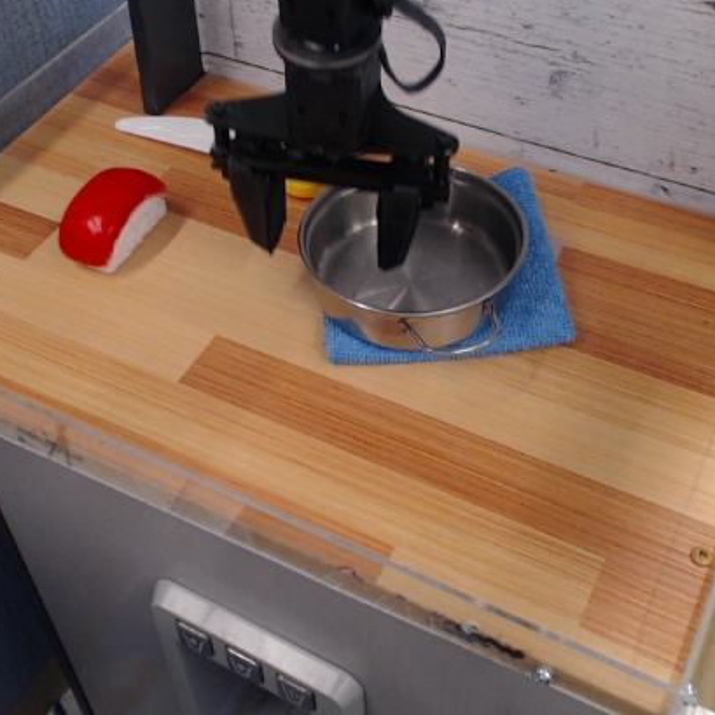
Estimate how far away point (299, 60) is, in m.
0.38
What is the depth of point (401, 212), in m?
0.43
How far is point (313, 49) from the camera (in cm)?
38.0
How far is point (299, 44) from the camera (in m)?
0.38
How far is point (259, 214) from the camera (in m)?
0.45
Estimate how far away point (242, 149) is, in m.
0.43
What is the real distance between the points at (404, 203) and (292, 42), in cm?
8.0
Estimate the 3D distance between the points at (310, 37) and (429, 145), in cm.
6.6
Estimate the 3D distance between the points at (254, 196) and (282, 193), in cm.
3.3
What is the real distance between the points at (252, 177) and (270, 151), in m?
0.01
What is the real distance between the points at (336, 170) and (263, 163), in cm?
3.0
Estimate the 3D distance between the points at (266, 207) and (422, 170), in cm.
7.0
